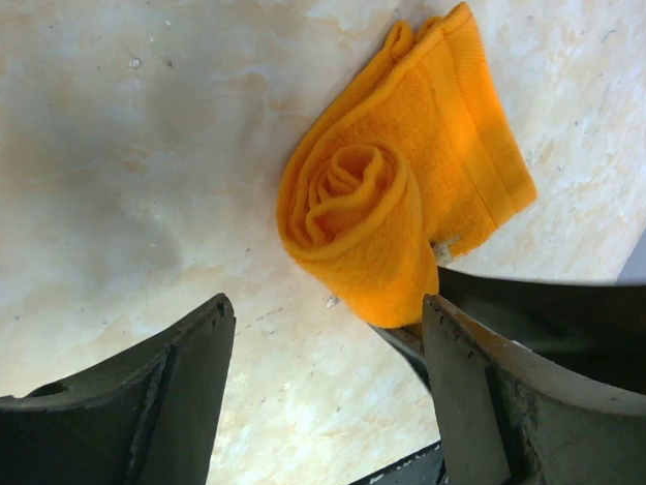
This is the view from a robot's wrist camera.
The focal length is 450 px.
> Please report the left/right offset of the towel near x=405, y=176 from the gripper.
Right 2.7 centimeters.
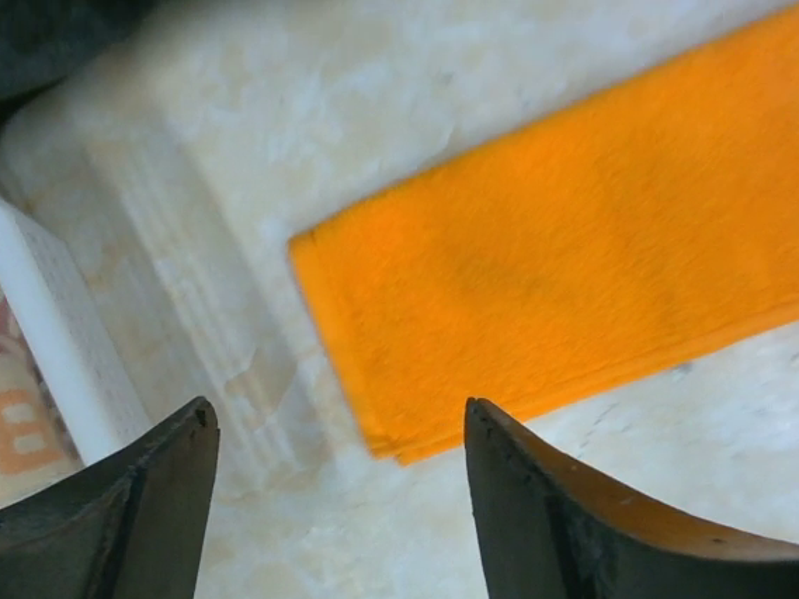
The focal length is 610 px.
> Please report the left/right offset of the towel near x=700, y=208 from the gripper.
Right 15.8 centimeters.
